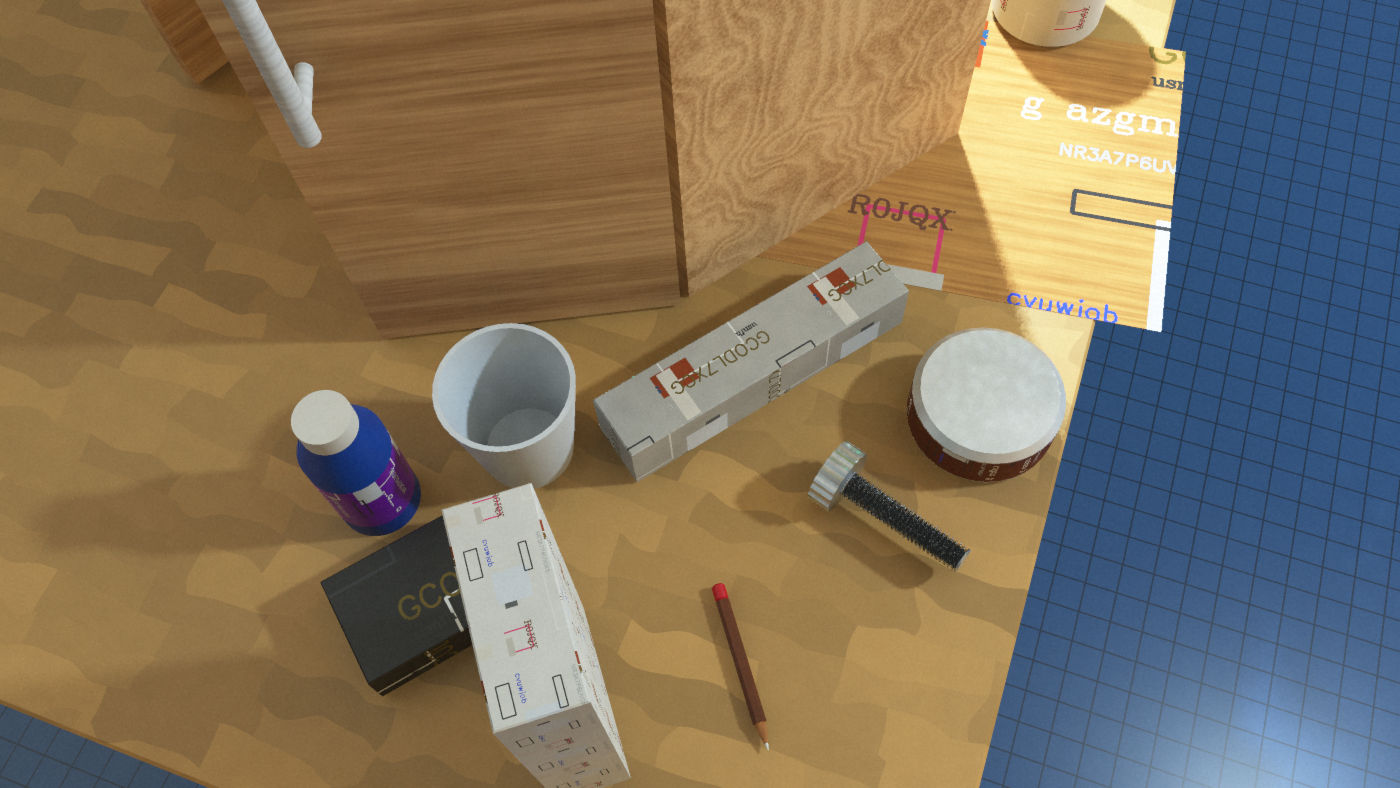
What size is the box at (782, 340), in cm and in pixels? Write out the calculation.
Physical size: about 19.2 cm
Edge pixels: (611, 443), (893, 274)
Size in pixels = sqrt((893 - 611)^2 + (443 - 274)^2) = 329 px
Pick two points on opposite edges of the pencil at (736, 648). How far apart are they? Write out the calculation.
Physical size: about 9.0 cm
Edge pixels: (717, 584), (767, 749)
Size in pixels = sqrt((767 - 717)^2 + (749 - 584)^2) = 172 px
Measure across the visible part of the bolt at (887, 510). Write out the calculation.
Physical size: about 8.9 cm
Edge pixels: (823, 466), (962, 562)
Size in pixels = sqrt((962 - 823)^2 + (562 - 466)^2) = 169 px
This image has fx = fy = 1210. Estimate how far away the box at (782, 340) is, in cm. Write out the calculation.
Depth = focal length * physical size / size in pixels = 1210 * 19.2 / 329 = 70.6 cm
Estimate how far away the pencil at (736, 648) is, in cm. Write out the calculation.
Depth = focal length * physical size / size in pixels = 1210 * 9.0 / 172 = 63.3 cm
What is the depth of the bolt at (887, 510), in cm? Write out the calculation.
Depth = focal length * physical size / size in pixels = 1210 * 8.9 / 169 = 63.7 cm
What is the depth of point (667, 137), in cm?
61.8
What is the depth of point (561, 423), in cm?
62.4
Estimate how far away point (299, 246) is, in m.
0.772
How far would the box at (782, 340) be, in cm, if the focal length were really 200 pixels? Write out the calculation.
Depth = focal length * physical size / size in pixels = 200 * 19.2 / 329 = 11.7 cm
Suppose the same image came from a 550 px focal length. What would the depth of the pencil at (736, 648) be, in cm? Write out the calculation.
Depth = focal length * physical size / size in pixels = 550 * 9.0 / 172 = 28.8 cm
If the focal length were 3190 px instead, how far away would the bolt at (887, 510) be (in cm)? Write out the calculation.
Depth = focal length * physical size / size in pixels = 3190 * 8.9 / 169 = 168.0 cm
